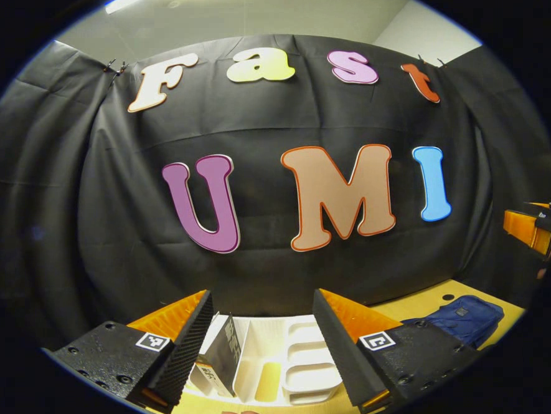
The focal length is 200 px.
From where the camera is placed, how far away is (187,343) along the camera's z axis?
7.0cm

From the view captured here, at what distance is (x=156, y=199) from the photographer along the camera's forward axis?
1.782 ft

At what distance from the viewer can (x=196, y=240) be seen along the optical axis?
544mm

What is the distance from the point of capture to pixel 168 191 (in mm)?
546

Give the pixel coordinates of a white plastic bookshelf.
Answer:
[296, 359]

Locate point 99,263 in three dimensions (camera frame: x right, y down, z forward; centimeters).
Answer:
(-54.3, 20.4, 41.1)

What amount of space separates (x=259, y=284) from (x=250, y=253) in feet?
0.39

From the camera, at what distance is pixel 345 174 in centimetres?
52.8

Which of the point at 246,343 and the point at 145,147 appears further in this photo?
the point at 145,147

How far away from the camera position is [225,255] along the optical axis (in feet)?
1.80

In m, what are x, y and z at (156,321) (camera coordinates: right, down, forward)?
(-0.065, 0.074, 0.079)

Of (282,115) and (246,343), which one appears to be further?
(282,115)

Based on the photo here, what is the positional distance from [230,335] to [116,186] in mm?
614

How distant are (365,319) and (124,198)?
706mm

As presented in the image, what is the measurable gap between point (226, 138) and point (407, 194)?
1.978 ft

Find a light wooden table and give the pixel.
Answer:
(429, 302)

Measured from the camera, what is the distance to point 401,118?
1.754ft

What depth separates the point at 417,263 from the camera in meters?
0.57
